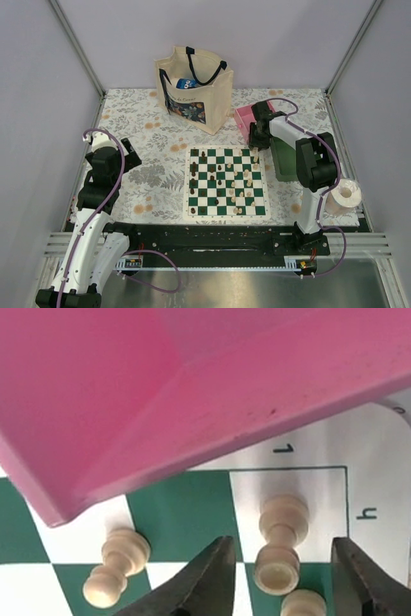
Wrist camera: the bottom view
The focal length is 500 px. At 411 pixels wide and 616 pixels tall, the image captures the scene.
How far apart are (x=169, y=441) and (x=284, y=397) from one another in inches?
0.86

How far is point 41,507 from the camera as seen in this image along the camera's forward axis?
8.4cm

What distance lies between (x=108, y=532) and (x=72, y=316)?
0.096 metres

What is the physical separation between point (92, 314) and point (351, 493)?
92 millimetres

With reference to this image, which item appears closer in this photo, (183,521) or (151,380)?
(151,380)

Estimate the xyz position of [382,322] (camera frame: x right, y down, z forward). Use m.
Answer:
(0.033, -0.026, 0.091)

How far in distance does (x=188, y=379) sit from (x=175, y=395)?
0.41 inches

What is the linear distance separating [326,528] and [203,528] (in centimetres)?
4.2

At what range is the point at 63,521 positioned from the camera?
8.5cm

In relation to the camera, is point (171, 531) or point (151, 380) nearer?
point (151, 380)

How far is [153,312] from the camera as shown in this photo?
0.138 meters

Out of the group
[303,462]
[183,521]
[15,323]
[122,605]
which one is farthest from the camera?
[122,605]

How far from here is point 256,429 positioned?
74 millimetres

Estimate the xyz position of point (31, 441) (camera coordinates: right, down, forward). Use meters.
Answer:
(-0.027, -0.003, 0.084)

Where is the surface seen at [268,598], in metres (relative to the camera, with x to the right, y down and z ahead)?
(0.023, 0.051, 0.182)

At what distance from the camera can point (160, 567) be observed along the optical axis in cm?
18.6

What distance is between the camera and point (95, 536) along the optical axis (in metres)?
0.186

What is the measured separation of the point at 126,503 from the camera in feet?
0.577

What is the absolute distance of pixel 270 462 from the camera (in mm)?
156

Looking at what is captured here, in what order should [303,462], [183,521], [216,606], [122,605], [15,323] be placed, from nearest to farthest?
[15,323]
[216,606]
[303,462]
[183,521]
[122,605]

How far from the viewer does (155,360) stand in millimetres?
131

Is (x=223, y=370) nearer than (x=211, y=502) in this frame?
Yes
